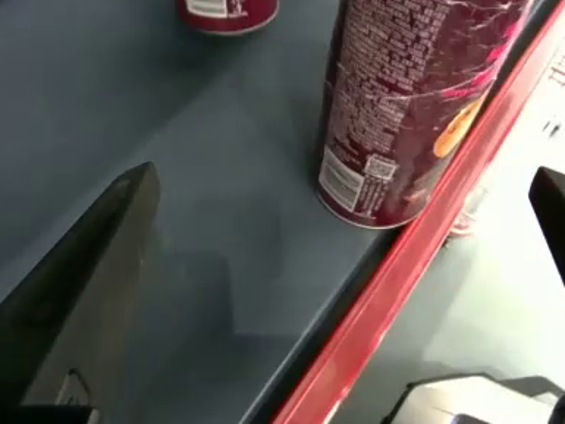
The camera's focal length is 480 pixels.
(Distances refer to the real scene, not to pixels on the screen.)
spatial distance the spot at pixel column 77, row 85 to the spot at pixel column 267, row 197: 14.0 cm
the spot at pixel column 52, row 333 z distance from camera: 7.8 cm
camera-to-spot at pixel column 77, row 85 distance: 29.5 cm
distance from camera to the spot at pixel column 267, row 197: 25.6 cm
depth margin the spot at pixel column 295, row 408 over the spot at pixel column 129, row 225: 10.4 cm
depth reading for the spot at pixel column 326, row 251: 24.0 cm
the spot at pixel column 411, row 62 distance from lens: 16.2 cm
